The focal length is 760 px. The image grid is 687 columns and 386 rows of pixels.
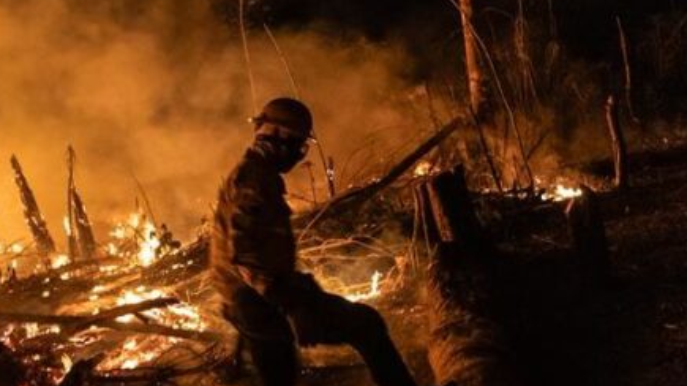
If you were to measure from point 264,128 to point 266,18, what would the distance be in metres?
12.9

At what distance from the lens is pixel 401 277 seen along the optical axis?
6.52m

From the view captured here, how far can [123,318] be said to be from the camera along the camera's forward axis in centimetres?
710

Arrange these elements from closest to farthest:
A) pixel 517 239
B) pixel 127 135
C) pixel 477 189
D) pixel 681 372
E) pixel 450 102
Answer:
pixel 681 372
pixel 517 239
pixel 477 189
pixel 450 102
pixel 127 135

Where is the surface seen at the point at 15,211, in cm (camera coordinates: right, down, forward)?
(-664, 38, 1559)

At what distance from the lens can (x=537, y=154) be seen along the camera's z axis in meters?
10.5

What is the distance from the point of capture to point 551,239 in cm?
710

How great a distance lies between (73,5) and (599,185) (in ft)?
36.9

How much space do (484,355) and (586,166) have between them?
208 inches

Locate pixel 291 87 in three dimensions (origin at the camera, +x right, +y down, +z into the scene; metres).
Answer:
(-0.96, -1.94, 14.20)

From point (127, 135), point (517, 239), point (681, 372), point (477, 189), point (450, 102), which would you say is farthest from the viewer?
point (127, 135)

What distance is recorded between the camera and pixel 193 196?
1403 cm

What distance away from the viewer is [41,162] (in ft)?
49.0

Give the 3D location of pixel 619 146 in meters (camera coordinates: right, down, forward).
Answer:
(2.94, -0.49, 8.03)

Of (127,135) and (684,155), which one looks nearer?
(684,155)

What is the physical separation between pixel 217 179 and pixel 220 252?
33.6ft

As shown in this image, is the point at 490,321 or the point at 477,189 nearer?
the point at 490,321

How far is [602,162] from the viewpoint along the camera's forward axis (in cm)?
894

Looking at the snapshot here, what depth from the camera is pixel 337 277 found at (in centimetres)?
697

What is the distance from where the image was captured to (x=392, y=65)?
14141 millimetres

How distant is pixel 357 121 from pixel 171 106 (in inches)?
144

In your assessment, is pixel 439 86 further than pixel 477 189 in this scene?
Yes

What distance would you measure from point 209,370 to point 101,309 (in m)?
2.32
